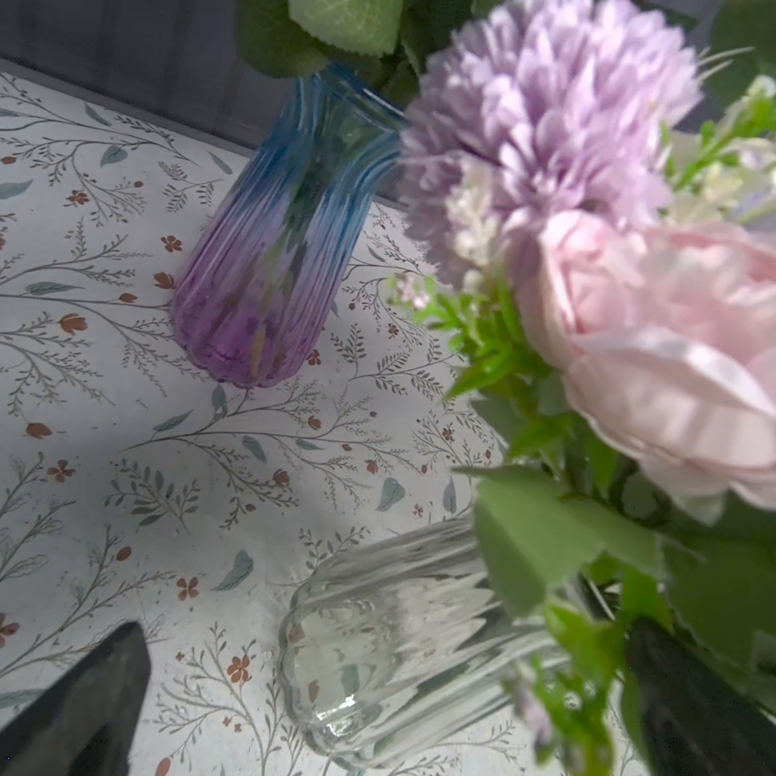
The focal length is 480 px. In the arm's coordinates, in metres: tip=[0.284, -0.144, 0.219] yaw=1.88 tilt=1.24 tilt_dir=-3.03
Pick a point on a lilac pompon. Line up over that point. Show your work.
Lilac pompon: pixel (567, 148)
Where the gripper would land: (162, 756)
Gap right in the picture ≈ -0.001 m
Gap up in the picture ≈ 0.062 m
Picture right, in the arm's axes = (cos(yaw), sin(yaw)) = (cos(1.88), sin(1.88)) = (-0.304, 0.953)
Picture up, in the arm's axes = (-sin(yaw), cos(yaw)) = (-0.953, -0.304)
Move = gap right × picture right + gap up × picture up = -0.001 × (-0.304, 0.953) + 0.062 × (-0.953, -0.304) = (-0.059, -0.020) m
Goal = tip + move = (0.284, -0.144) + (-0.059, -0.020) = (0.225, -0.164) m
Distance to move = √((-0.059)² + (-0.020)²) = 0.062 m
Lined up before moving (within 0.02 m)? 0.062 ≥ 0.02, so no
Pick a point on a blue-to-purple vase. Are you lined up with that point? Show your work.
Blue-to-purple vase: pixel (262, 279)
Where the gripper would land: (162, 756)
Gap right in the picture ≈ -0.022 m (as if seen from straight overhead; perspective puts the point's pixel right of the landing spot)
Gap up in the picture ≈ 0.208 m
Picture right, in the arm's axes = (cos(yaw), sin(yaw)) = (cos(1.88), sin(1.88)) = (-0.304, 0.953)
Picture up, in the arm's axes = (-sin(yaw), cos(yaw)) = (-0.953, -0.304)
Move = gap right × picture right + gap up × picture up = -0.022 × (-0.304, 0.953) + 0.208 × (-0.953, -0.304) = (-0.192, -0.084) m
Goal = tip + move = (0.284, -0.144) + (-0.192, -0.084) = (0.092, -0.228) m
Distance to move = √((-0.192)² + (-0.084)²) = 0.210 m
Lined up (within 0.02 m)? 0.210 ≥ 0.02, so no
